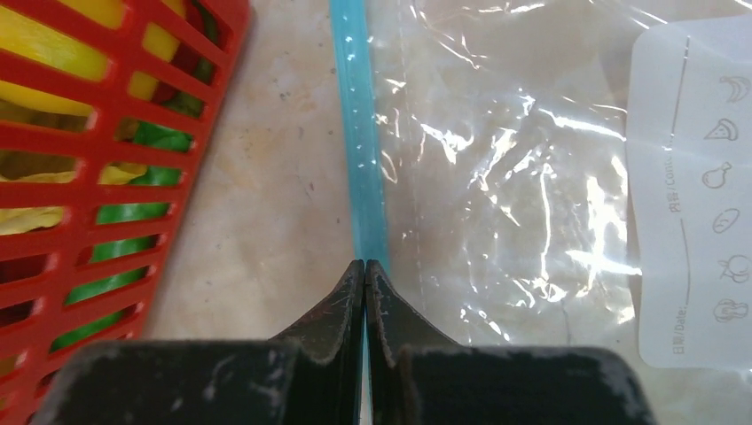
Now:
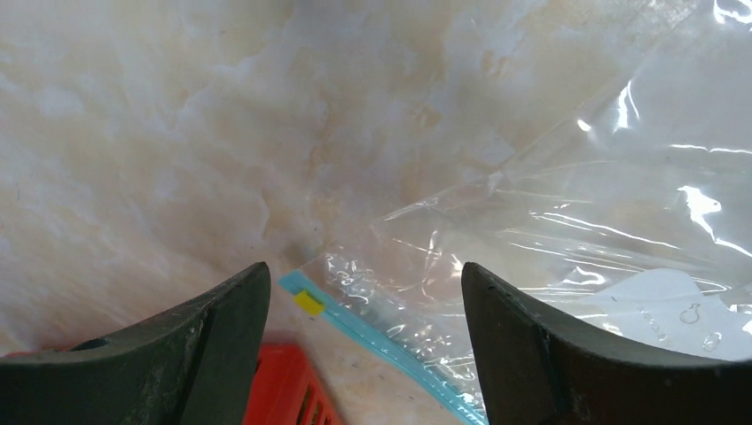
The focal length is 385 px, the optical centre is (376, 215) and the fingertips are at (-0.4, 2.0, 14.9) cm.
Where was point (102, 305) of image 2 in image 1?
out of view
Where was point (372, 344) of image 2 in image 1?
[346, 71]
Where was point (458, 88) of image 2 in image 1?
out of view
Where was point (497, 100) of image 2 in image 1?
out of view
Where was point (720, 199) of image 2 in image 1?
out of view
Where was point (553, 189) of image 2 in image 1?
out of view
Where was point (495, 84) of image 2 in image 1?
out of view
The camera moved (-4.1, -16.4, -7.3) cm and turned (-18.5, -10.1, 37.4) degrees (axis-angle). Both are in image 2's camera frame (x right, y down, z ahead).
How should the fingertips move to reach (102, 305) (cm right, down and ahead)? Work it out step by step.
Match in image 1: out of view, so can't triangulate
Depth: about 24.9 cm
Right of the camera: about -18.0 cm
Down from the camera: about 5.9 cm
Offset = (right, down, depth) - fingertips = (-18.0, 5.9, 24.9) - (-0.4, 2.0, 14.9) = (-17.6, 3.9, 10.0) cm
Is that point where the fingertips would close? no
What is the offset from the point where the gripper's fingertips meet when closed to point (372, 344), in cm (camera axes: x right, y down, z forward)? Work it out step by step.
Match in image 1: (346, 71)
Lens distortion: small
Corrected for the turn = (346, 71) rotated by (18.5, 10.1, -37.4) degrees = (272, -44)
Shift in y = -44 - 344 = -388 px
Pixels from centre = -44 - 215 = -259 px
Depth = (focal length * move down - pixels from centre * move ahead) / shift = (385 * (-16.4) - (-259) * (-7.3)) / (-388) = (-6314 - 1890.7) / (-388) = -8204.7 / (-388) = 21.1 cm
Right of the camera = (x - centre x) * depth / focal length = (372 - 376) * 21.1 / 385 = -0.2 cm
Down from the camera = (y - centre y) * depth / focal length = (344 - 215) * 21.1 / 385 = 7.1 cm
Offset = (right, down, depth) - fingertips = (-0.2, 7.1, 21.1) - (-0.4, 2.0, 14.9) = (0.2, 5.1, 6.2) cm
Is that point where the fingertips would close? no
